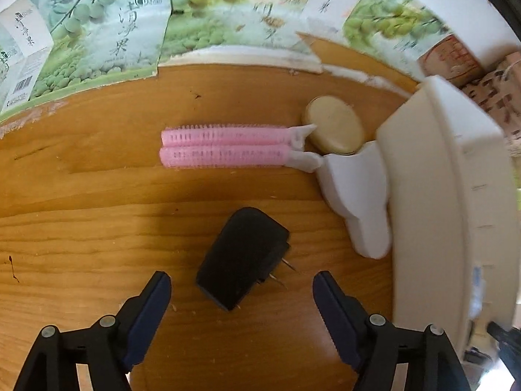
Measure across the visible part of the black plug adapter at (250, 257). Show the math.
Actual size ~ 5.8 cm
Edge pixels: (217, 304), (277, 222)
Size in the image = sqrt((277 - 217)**2 + (304 - 222)**2) = 102 px
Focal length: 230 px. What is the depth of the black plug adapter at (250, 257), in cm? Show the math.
Depth = focal length * actual size / size in the image = 230 * 5.8 / 102 = 13.1 cm
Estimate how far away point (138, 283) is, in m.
0.134
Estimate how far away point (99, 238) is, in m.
0.134
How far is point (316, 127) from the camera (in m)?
0.148
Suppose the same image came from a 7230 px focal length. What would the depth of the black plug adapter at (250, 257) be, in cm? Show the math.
Depth = focal length * actual size / size in the image = 7230 * 5.8 / 102 = 411.1 cm
